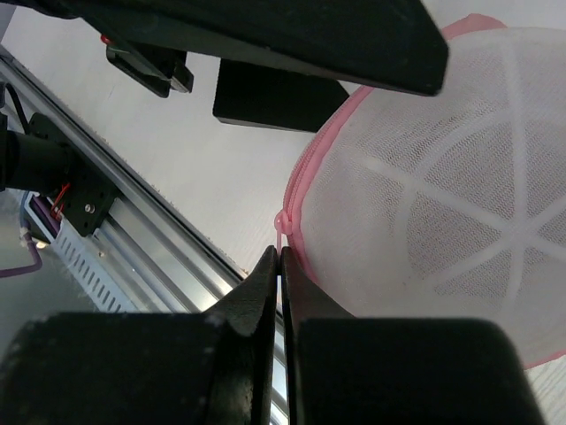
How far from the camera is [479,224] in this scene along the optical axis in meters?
0.127

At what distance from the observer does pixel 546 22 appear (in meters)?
0.219

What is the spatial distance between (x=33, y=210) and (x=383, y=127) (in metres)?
0.475

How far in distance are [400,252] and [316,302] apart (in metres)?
0.061

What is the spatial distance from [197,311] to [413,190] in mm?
241

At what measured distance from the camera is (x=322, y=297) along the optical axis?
0.300 ft

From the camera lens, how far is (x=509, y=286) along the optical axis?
126 mm

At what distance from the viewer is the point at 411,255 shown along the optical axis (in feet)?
0.439

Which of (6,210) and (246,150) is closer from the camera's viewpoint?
(246,150)

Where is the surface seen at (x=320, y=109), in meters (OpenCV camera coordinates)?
(0.018, -0.052, 0.176)

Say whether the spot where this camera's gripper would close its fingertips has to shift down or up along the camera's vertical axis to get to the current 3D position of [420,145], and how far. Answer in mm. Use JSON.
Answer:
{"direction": "up", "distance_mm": 43}

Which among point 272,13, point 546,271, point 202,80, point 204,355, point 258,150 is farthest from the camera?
point 202,80

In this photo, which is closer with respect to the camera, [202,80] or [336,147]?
[336,147]

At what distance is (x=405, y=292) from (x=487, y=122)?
7.0 centimetres

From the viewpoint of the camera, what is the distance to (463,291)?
130 mm

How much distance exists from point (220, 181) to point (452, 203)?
8.89 inches

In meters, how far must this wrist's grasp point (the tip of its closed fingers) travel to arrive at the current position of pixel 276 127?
0.069

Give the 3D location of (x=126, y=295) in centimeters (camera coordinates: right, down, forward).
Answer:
(-16.1, 8.5, 35.2)

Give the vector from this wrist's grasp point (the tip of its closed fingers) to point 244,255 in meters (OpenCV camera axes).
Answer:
(-0.031, 0.019, 0.149)

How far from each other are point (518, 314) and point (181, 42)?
0.143 m

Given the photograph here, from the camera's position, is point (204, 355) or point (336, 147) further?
point (336, 147)

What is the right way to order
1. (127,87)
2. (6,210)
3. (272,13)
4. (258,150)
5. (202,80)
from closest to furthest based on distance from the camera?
(272,13) < (258,150) < (202,80) < (127,87) < (6,210)

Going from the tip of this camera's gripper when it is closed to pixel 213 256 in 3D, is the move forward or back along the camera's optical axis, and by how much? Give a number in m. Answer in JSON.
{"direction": "forward", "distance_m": 0.163}

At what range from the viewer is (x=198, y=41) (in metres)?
0.078

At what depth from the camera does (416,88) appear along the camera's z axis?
0.082 meters

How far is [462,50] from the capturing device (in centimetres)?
12.4

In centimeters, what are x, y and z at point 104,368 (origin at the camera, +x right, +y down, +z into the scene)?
(-1.6, 1.4, 3.1)
